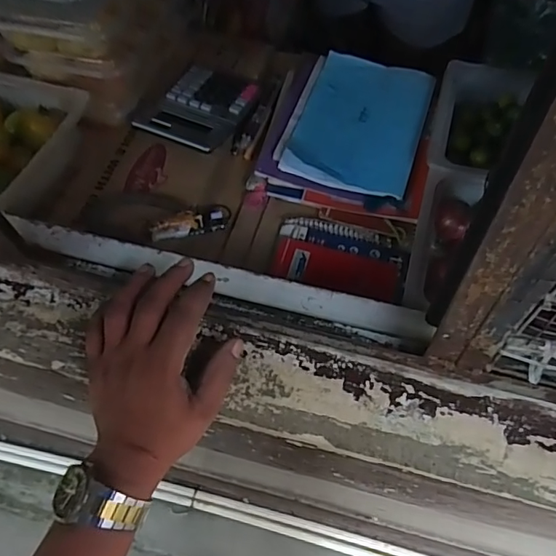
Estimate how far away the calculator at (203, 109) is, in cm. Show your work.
Edges: (133, 125), (258, 86)
True span ≈ 16.5 cm
Span in the image = √((258 − 133)² + (125 − 86)²) = 131 px
Focal length ≈ 500 px
Distance = focal length × true span / span in the image = 500 × 16.5 / 131 = 63.0 cm
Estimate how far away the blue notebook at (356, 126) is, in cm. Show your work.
Edges: (373, 62), (338, 189)
True span ≈ 16.1 cm
Span in the image = √((373 − 338)² + (189 − 62)²) = 132 px
Distance = focal length × true span / span in the image = 500 × 16.1 / 132 = 61.0 cm
